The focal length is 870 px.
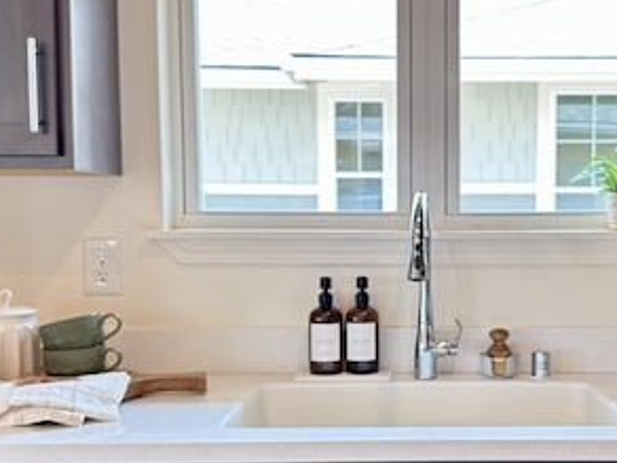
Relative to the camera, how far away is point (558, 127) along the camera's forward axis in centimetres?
198

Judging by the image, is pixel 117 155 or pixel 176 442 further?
pixel 117 155

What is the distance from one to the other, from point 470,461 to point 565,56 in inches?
42.6

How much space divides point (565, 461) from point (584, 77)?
1026 millimetres

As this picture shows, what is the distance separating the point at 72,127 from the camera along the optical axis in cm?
174

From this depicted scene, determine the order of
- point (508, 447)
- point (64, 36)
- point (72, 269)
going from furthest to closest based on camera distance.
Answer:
point (72, 269) > point (64, 36) > point (508, 447)

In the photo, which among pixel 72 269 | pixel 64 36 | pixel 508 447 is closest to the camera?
pixel 508 447

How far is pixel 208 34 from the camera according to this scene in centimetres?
211

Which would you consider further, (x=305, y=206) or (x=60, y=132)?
(x=305, y=206)

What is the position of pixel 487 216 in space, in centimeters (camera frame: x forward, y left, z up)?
(200, -42, 4)

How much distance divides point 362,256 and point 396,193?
0.18 metres

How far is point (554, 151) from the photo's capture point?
78.2 inches

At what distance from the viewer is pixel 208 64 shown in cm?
210

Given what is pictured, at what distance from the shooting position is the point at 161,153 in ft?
6.62

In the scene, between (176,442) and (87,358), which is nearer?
(176,442)

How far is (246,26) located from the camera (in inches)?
82.5

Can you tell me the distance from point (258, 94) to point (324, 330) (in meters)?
0.59

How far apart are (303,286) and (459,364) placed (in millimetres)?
392

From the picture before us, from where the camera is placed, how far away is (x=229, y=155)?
210 centimetres

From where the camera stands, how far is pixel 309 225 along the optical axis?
205 centimetres

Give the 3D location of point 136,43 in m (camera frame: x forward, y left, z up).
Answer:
(2.02, 0.37, 0.41)

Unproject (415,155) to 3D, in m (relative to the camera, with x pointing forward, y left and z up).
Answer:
(2.01, -0.25, 0.17)

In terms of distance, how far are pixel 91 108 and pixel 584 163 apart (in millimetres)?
1076
